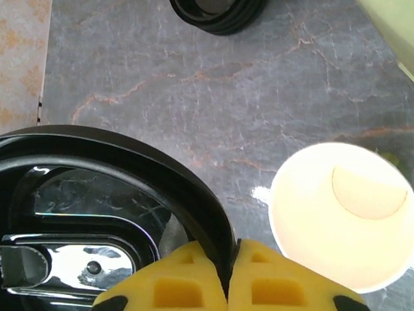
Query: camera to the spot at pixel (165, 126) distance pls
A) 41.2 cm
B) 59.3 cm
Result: A)
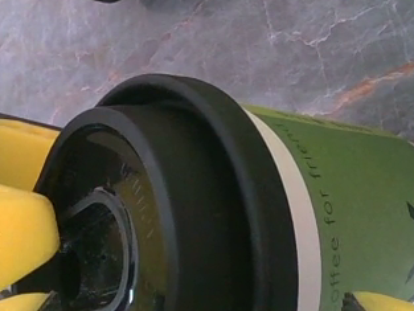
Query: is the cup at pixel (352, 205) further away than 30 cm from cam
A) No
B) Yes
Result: A)
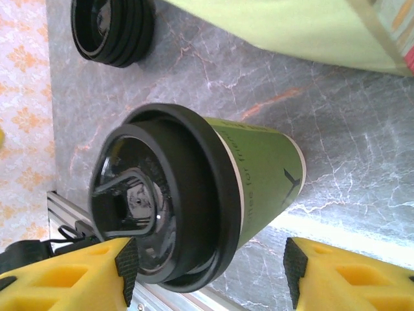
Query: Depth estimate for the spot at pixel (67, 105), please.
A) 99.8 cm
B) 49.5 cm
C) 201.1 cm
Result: B)
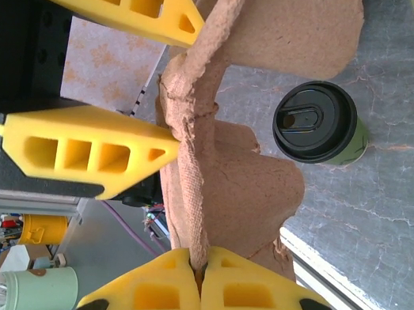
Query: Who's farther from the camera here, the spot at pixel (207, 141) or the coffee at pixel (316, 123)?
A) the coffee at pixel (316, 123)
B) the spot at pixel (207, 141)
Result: A)
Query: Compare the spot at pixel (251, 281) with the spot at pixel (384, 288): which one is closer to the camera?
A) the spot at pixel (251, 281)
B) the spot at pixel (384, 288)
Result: A)
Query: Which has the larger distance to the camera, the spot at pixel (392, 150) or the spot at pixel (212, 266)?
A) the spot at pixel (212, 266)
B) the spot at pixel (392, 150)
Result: B)
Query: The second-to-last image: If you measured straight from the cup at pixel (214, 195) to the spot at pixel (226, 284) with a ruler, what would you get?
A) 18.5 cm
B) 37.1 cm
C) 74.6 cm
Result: A)
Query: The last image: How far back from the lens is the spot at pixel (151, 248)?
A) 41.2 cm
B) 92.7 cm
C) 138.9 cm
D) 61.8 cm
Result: D)
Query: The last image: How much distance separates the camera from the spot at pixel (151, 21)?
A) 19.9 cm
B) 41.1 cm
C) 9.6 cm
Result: C)
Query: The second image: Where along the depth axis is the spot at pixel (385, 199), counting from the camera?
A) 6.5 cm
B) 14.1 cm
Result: B)
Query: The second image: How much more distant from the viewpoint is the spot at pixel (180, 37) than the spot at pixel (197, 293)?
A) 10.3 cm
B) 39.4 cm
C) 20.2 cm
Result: C)
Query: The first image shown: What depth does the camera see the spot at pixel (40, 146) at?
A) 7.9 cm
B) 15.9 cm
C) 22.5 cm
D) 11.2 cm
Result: A)
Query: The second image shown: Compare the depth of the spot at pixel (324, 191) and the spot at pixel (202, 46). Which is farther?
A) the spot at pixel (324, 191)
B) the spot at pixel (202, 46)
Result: B)
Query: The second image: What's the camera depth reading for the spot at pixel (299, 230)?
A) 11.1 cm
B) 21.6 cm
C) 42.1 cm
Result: A)
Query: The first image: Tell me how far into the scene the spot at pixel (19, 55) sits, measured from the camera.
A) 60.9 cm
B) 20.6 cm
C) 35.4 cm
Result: A)
